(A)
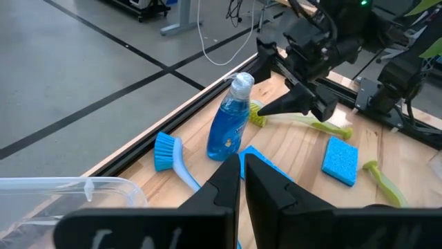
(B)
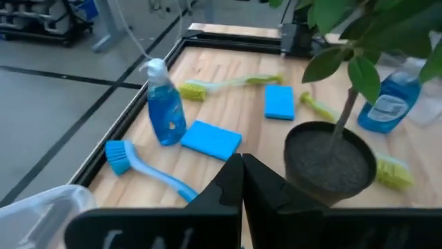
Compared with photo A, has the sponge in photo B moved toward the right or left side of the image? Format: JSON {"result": "left"}
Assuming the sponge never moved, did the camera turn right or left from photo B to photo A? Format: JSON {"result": "left"}
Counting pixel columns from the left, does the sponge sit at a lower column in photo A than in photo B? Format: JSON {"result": "no"}
